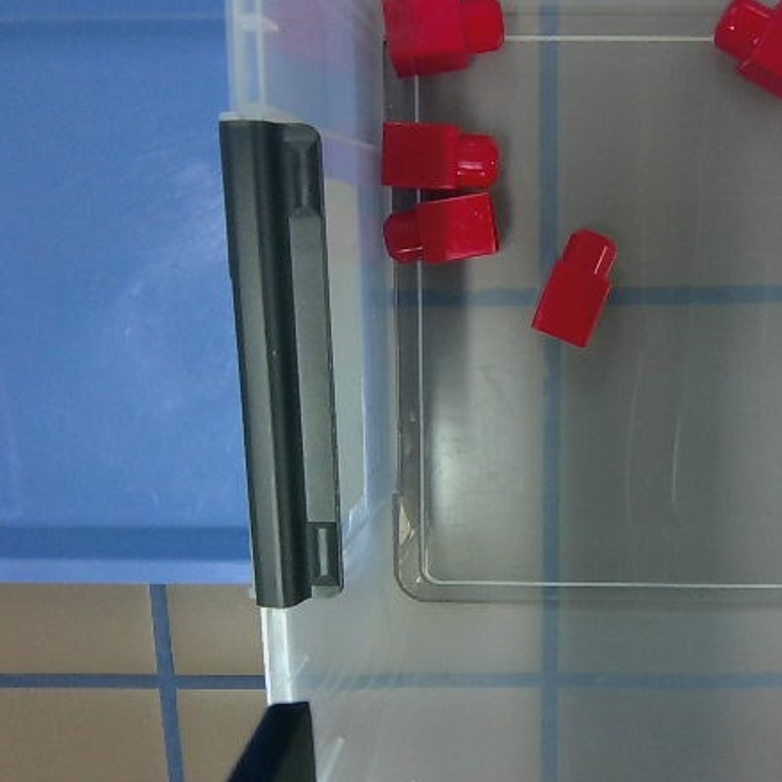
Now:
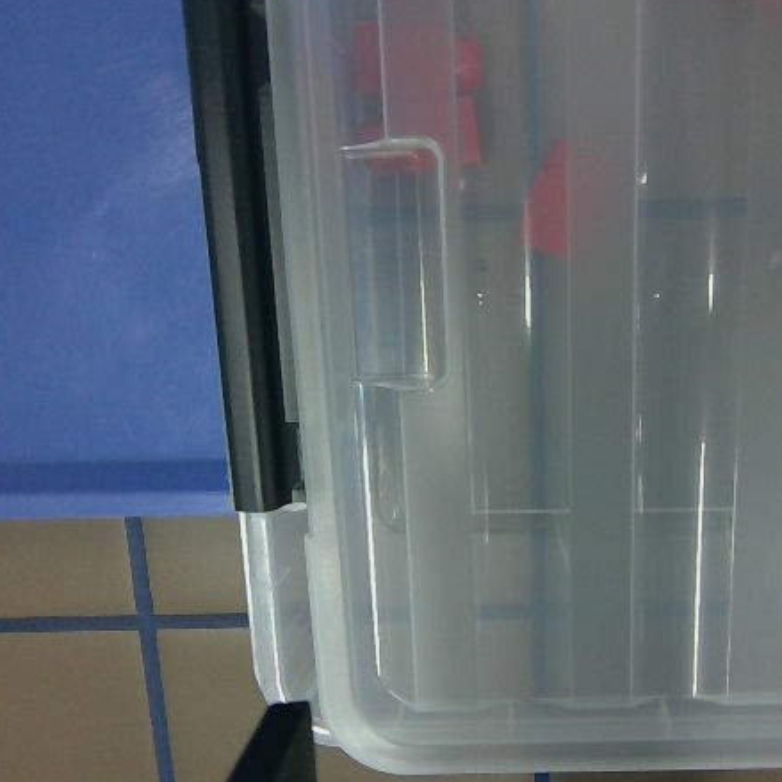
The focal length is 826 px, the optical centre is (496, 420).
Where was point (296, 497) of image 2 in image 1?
[316, 592]
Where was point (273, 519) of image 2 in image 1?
[293, 613]
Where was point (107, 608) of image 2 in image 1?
[129, 667]
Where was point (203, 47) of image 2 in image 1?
[239, 178]
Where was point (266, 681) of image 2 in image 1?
hidden
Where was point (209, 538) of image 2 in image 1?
[231, 605]
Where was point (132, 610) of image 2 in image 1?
[154, 670]
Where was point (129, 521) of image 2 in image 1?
[153, 587]
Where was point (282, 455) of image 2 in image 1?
[303, 552]
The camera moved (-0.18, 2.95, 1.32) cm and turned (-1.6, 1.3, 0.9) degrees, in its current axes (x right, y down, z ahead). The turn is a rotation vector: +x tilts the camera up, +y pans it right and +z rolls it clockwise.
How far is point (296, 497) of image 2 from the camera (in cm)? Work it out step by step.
Same point in image 1: (316, 592)
Lens distortion: small
Corrected for the turn = (316, 592) rotated by (1.6, -1.3, -0.9) degrees = (300, 572)
Disparity in y = 572 - 497 = 75 px
Pixels from centre = 572 - 420 = 152 px
Depth = (focal length * move down - pixels from centre * move ahead) / disparity = (826 * 2.95 - 152 * 1.32) / 75 = (2436.7 - 200.64) / 75 = 2236.06 / 75 = 29.8 cm
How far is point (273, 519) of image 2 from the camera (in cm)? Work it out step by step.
Same point in image 1: (293, 613)
Lens distortion: small
Corrected for the turn = (293, 613) rotated by (1.6, -1.3, -0.9) degrees = (277, 593)
Disparity in y = 593 - 519 = 74 px
Pixels from centre = 593 - 420 = 173 px
Depth = (focal length * move down - pixels from centre * move ahead) / disparity = (826 * 2.95 - 173 * 1.32) / 74 = (2436.7 - 228.36) / 74 = 2208.34 / 74 = 29.8 cm
